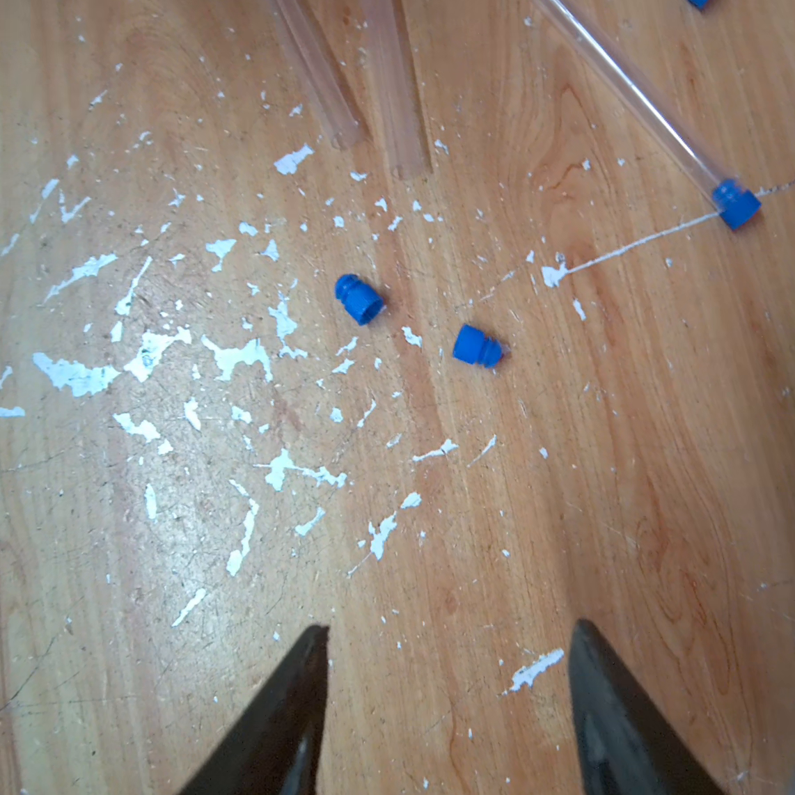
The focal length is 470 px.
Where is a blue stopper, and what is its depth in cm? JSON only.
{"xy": [360, 300], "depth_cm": 21.4}
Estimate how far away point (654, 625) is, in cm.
22.0
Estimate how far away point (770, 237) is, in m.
0.244
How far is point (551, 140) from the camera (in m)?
0.243
